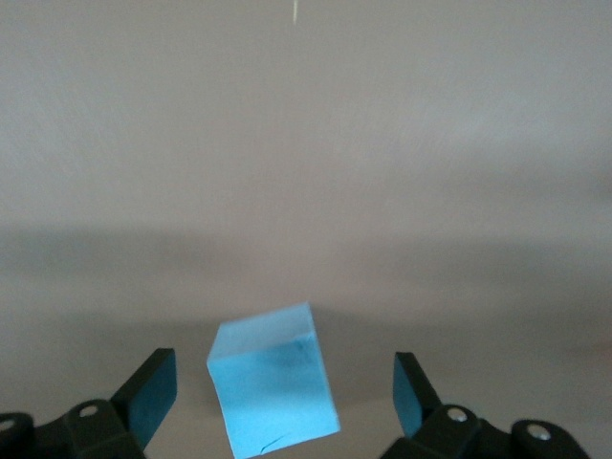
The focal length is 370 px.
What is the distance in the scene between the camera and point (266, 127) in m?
0.228

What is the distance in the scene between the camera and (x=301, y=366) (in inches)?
7.28

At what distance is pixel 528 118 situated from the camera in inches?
9.37

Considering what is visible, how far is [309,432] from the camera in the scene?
186 millimetres

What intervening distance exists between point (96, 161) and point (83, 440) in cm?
18.5

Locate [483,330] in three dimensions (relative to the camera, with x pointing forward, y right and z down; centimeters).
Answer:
(25.0, 11.8, 6.6)

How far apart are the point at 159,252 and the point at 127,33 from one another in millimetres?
135

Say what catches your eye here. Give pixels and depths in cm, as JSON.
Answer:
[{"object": "blue block", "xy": [273, 382], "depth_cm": 18.4}]

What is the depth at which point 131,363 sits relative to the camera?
243 millimetres

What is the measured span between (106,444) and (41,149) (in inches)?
8.24

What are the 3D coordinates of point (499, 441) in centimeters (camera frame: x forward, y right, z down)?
(10.2, 5.3, 5.8)

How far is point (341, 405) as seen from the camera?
249 mm

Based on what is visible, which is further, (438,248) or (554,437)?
(438,248)

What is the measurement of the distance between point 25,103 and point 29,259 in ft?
0.313

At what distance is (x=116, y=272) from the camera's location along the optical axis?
23.6 centimetres

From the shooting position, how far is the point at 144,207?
23.4 cm

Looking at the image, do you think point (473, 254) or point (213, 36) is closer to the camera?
point (213, 36)

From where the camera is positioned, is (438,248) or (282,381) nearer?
(282,381)
